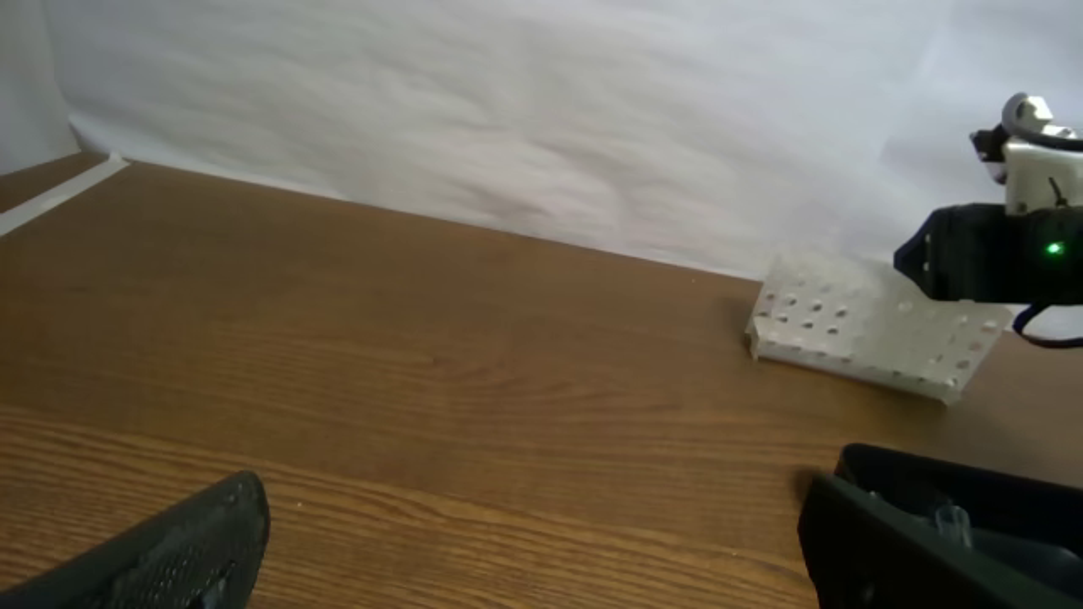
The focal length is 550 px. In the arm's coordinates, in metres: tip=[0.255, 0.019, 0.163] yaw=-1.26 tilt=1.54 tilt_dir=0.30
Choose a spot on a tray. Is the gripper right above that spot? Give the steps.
Tray: at (1016, 482)
Going straight down, the gripper lands: below the picture
Offset right in the picture ≈ 0.314 m
Offset up in the picture ≈ 0.191 m
Picture right, in the arm's axes = (cos(yaw), sin(yaw)) = (cos(-1.26), sin(-1.26)) = (0.306, -0.952)
Picture up, in the arm's axes = (-sin(yaw), cos(yaw)) = (0.952, 0.306)
Move = offset right × picture right + offset up × picture up = 0.314 × (0.306, -0.952) + 0.191 × (0.952, 0.306) = (0.278, -0.240) m
Target = tip + move = (0.255, 0.019) + (0.278, -0.240) = (0.533, -0.221) m
Distance to move = √(0.278² + (-0.240)²) = 0.367 m
Lined up (within 0.02 m)? 0.367 ≥ 0.02, so no
